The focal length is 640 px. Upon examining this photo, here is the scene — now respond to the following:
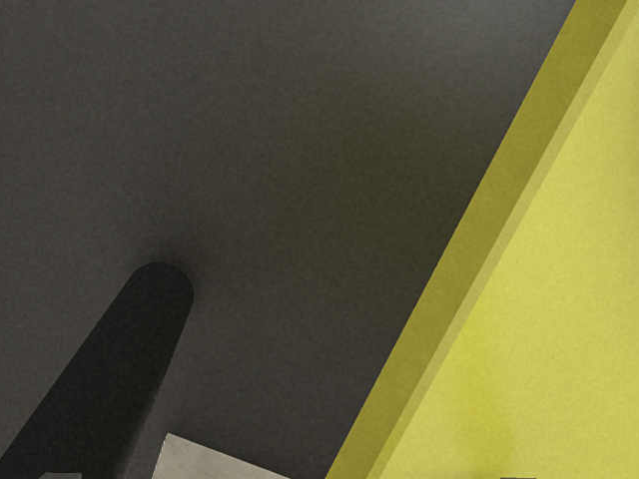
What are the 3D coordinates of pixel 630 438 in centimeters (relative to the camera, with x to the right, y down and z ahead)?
(7.3, 4.7, 15.5)

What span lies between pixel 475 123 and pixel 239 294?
0.369m

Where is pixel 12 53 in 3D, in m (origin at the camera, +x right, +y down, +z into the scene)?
(-0.365, -0.221, 0.748)

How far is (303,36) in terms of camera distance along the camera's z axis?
2.489 ft

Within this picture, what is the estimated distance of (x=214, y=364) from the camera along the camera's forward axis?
0.871m

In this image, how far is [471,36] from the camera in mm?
768

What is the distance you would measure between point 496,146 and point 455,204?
3.37 inches

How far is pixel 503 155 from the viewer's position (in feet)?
0.518

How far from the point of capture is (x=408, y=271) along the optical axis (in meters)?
0.846

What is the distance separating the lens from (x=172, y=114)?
2.547 feet

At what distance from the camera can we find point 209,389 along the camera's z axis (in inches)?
34.71

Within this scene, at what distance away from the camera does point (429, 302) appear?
0.540ft

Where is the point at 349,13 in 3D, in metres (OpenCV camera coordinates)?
(0.035, -0.263, 0.754)

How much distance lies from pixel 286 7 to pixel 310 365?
18.15 inches

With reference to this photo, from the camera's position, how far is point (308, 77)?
2.533ft
